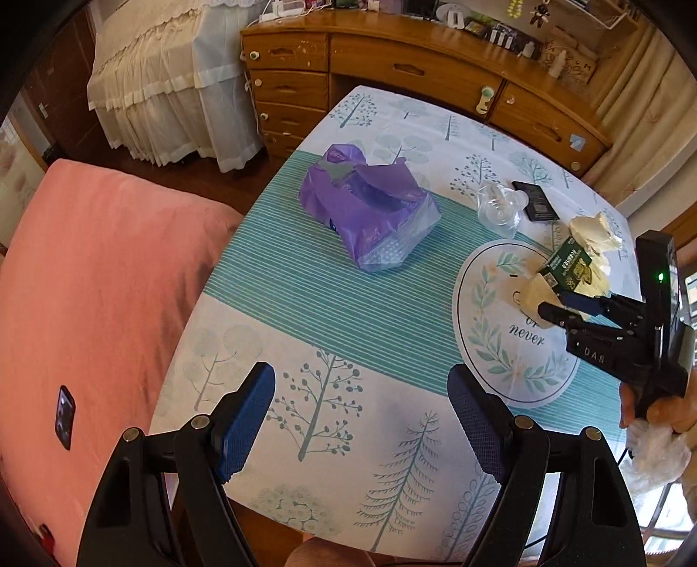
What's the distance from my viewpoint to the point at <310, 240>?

29.3 centimetres

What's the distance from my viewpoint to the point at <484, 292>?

28.1 centimetres

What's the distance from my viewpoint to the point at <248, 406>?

8.8 centimetres

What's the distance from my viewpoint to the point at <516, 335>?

26.6 centimetres

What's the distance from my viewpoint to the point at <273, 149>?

108.7 centimetres

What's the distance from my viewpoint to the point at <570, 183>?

37.0 centimetres

